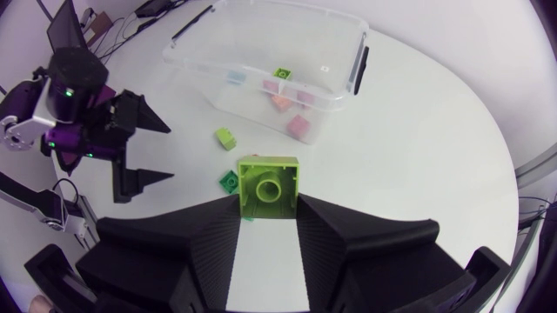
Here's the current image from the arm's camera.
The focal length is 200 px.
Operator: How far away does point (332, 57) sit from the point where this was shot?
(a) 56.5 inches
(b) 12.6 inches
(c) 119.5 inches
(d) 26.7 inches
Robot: b
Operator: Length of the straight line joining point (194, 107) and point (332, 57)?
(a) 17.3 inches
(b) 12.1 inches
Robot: b
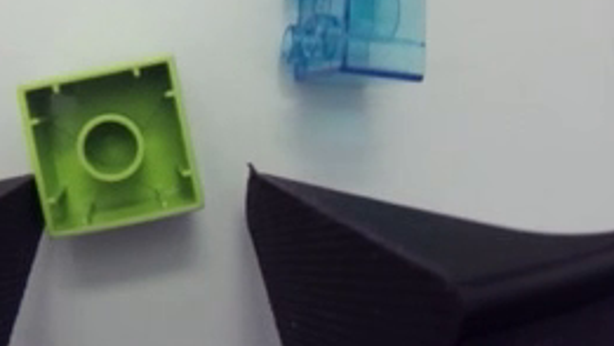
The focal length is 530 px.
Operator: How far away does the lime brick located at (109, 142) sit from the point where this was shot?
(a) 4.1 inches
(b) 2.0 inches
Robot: a
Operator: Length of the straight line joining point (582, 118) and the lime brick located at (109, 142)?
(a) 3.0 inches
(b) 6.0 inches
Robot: b
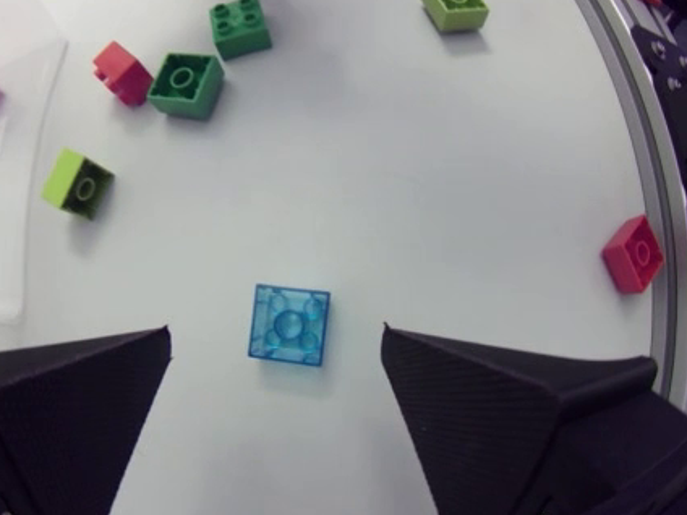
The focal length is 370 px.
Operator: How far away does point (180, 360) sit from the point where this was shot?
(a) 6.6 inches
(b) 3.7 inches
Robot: a
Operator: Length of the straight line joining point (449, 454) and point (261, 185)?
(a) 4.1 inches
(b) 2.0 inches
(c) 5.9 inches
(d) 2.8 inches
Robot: c
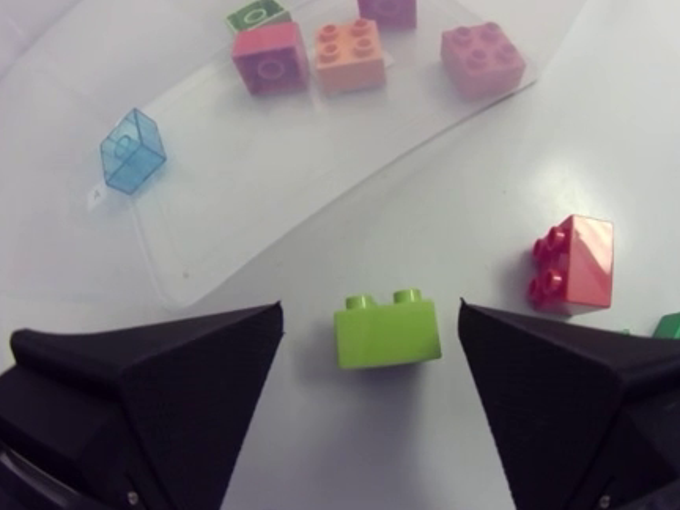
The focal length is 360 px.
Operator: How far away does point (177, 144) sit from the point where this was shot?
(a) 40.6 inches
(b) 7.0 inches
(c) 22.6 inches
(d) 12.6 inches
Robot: b
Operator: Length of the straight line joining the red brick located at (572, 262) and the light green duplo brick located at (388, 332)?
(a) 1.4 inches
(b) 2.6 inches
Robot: b
